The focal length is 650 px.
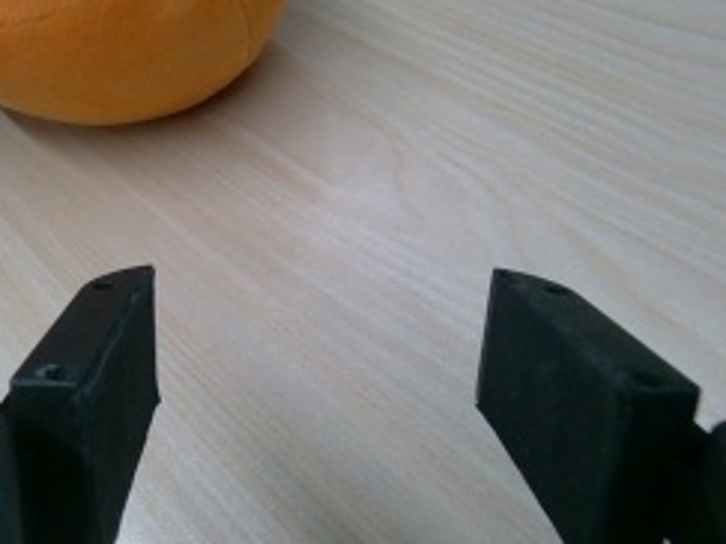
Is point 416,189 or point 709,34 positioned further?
point 709,34

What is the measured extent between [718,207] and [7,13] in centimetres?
20.4

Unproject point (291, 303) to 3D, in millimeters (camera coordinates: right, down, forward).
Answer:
(-21, 9, 182)

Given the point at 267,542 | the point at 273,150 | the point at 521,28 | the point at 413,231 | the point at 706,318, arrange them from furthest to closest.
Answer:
the point at 521,28 → the point at 273,150 → the point at 413,231 → the point at 706,318 → the point at 267,542

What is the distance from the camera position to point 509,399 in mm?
99

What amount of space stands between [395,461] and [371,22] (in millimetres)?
173

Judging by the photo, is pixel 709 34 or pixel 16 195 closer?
pixel 16 195

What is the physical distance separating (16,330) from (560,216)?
162 millimetres

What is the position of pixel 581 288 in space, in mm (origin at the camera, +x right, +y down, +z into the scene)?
(55, 4, 180)

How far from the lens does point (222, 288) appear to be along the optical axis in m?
0.186

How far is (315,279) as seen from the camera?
0.612 feet

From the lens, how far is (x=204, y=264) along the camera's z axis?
7.55 inches

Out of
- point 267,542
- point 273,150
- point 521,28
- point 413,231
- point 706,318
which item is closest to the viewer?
point 267,542

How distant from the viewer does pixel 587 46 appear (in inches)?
9.31

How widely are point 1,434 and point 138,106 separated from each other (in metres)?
0.164

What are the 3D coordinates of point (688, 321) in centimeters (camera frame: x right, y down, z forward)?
(7.8, 1.2, 17.4)

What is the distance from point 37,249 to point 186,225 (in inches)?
2.01

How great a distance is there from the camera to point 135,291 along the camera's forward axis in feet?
0.305

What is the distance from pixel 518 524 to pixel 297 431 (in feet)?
0.174

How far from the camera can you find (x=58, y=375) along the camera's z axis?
0.226ft

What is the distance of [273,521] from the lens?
149mm

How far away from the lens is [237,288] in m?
0.186

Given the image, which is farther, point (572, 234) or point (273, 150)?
point (273, 150)
